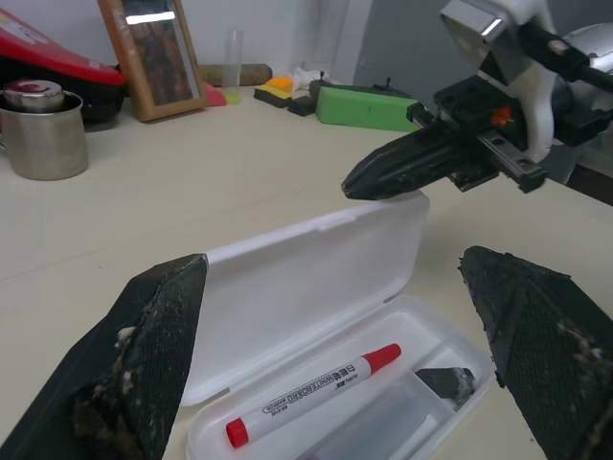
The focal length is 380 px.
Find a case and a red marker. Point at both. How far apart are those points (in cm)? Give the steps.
Case: at (303, 297), depth ≈ 23.9 cm
Red marker: at (262, 421), depth ≈ 21.1 cm
Gap across the image ≈ 6.9 cm
Depth gap = 23.9 - 21.1 = 2.8 cm
Total distance = √(gap across the image² + depth gap²) = √(6.9² + 2.8²) = 7.4 cm
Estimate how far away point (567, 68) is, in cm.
15.2
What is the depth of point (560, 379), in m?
0.07
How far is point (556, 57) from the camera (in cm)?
15.4
